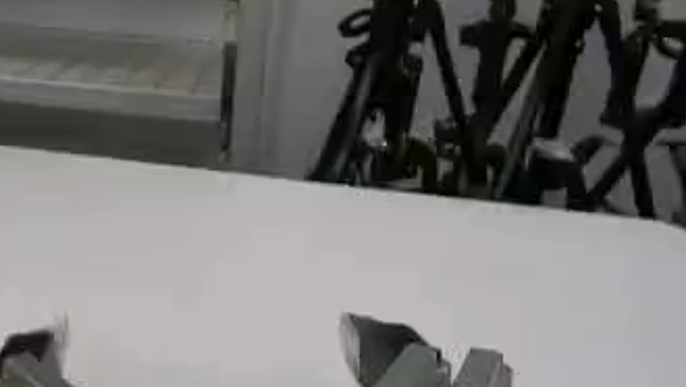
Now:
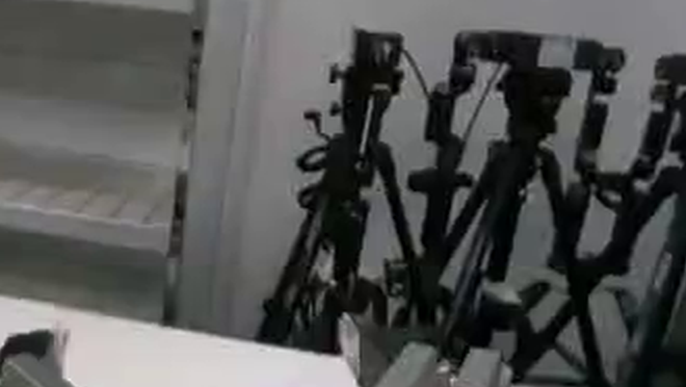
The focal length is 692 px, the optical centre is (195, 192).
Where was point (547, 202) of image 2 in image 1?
[605, 52]
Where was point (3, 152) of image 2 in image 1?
[35, 36]
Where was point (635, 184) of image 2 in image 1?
out of view
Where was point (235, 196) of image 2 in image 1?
[274, 69]
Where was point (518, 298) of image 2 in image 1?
[570, 154]
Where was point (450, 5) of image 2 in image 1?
out of view
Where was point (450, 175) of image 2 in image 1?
[504, 26]
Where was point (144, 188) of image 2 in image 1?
[191, 61]
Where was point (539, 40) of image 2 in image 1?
out of view
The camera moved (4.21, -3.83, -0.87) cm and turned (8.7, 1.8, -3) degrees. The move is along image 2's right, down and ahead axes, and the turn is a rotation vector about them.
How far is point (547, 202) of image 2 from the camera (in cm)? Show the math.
Match in image 1: (605, 52)
Lens distortion: small
Corrected for the turn = (605, 52) rotated by (-8.7, -1.8, 3) degrees = (574, 181)
Parallax in x = 574 - 547 = 27 px
Pixels from centre = 574 - 195 = 379 px
Depth = (focal length * move right - pixels from centre * move ahead) / parallax = (692 * 4.21 - 379 * (-0.87)) / 27 = (2913.32 - (-329.73)) / 27 = 3243.05 / 27 = 120.1 cm
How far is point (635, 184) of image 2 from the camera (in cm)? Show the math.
Match in image 1: out of view, so can't triangulate
Depth by eye ~ 120.3 cm
